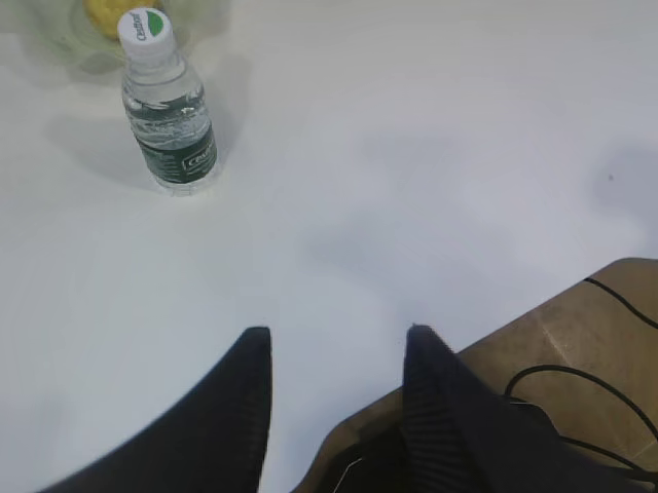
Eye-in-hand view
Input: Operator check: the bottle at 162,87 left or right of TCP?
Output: Left.
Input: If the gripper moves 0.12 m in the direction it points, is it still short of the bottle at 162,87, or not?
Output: Yes.
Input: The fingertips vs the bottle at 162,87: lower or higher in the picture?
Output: Lower.
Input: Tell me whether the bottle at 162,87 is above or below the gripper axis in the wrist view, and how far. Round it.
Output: Up by 0.04 m.
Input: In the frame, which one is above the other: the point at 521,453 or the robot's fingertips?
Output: The robot's fingertips.
